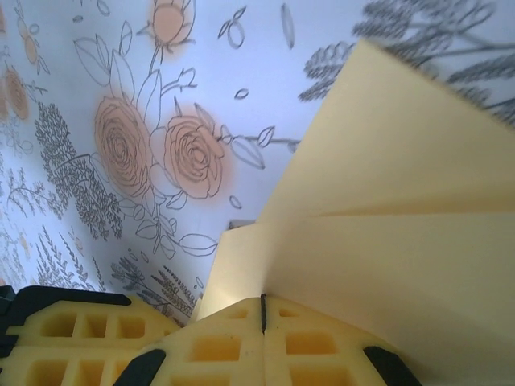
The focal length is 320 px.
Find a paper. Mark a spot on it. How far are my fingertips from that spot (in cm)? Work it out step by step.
Where the fingertips would meet: at (263, 312), depth ≈ 9.3 cm
Paper: at (435, 154), depth ≈ 5.5 cm
Ahead = object depth − fingertip depth = 5.5 − 9.3 = -3.8 cm
Right of the fingertips ≈ 3.0 cm
Down from the fingertips ≈ -4.2 cm
Total distance = √(ahead² + right² + down²) = √((-3.8)² + 3.0² + (-4.2)²) = 6.4 cm
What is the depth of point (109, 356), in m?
0.105
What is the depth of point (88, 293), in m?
0.125
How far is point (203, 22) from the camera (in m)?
0.079
